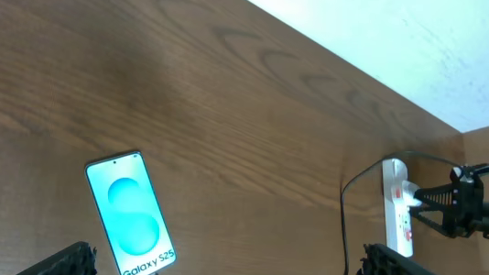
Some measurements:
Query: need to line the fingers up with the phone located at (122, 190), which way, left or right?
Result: left
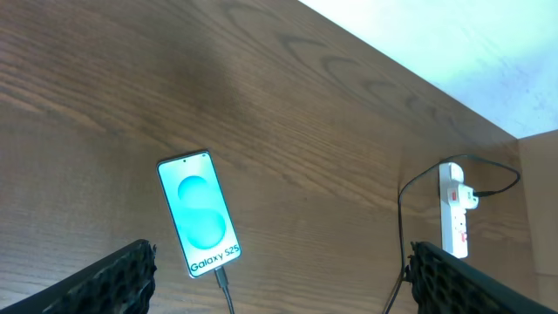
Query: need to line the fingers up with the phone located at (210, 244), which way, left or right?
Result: left
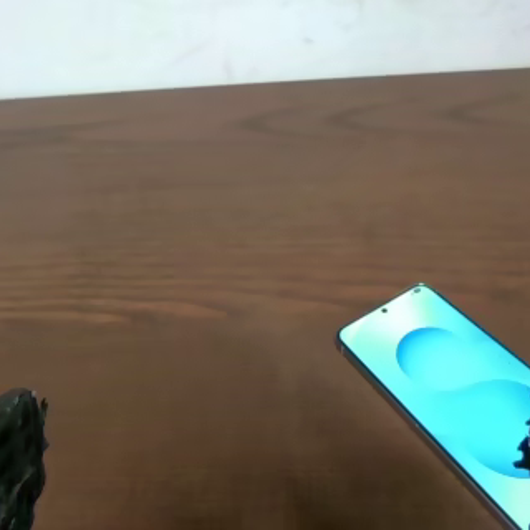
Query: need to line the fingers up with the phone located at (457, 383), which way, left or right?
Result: right
